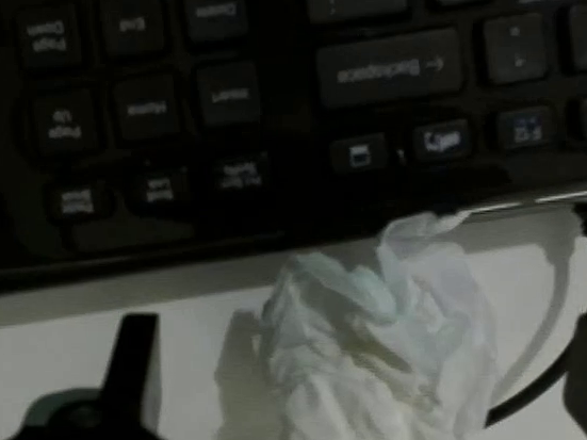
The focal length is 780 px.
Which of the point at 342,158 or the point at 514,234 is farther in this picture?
the point at 514,234

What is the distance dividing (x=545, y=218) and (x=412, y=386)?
2.64 inches

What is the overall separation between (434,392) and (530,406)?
2.41 inches

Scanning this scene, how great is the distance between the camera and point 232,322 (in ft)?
0.686

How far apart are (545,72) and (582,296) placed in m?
0.065

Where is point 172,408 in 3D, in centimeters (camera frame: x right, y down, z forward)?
(-3.4, 5.2, 21.0)

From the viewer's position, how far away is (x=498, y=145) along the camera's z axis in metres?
0.185

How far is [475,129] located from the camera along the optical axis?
0.186 meters

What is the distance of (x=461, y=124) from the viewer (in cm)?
18.4

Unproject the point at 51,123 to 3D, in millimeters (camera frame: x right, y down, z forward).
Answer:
(-56, -22, 176)

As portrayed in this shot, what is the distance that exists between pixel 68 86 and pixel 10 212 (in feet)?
0.106

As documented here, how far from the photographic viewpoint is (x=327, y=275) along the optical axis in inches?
6.89

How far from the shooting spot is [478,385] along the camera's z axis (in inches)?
6.99

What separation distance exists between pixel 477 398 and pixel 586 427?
2.5 cm

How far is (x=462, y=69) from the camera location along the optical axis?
0.607 ft

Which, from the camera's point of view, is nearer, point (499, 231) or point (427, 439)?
point (427, 439)

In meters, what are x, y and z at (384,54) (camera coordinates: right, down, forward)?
(0.020, -0.037, 0.182)

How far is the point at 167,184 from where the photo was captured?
17.9cm

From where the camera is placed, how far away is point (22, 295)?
0.203 meters

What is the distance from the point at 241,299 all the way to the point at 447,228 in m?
0.057
